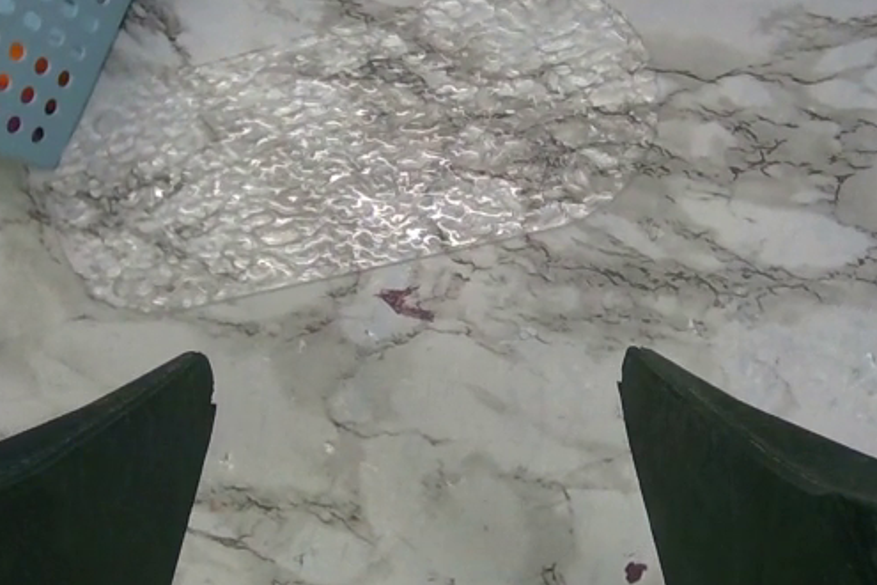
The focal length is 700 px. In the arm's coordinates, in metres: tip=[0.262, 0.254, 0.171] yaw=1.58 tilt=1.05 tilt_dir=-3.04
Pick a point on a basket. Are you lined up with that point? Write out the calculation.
Basket: at (15, 85)
Where the gripper would land if lowered straight down: (496, 384)
Offset right in the picture ≈ -0.204 m
Offset up in the picture ≈ 0.134 m
Picture right, in the arm's axes = (cos(yaw), sin(yaw)) = (cos(1.58), sin(1.58)) = (-0.009, 1.000)
Picture up, in the arm's axes = (-sin(yaw), cos(yaw)) = (-1.000, -0.009)
Move = offset right * picture right + offset up * picture up = -0.204 * (-0.009, 1.000) + 0.134 * (-1.000, -0.009) = (-0.132, -0.205) m
New position = tip + move = (0.262, 0.254) + (-0.132, -0.205) = (0.130, 0.049) m
Length of the move = sqrt((-0.132)^2 + (-0.205)^2) = 0.244 m
Lined up (within 0.02 m)? 0.244 >= 0.02, so no
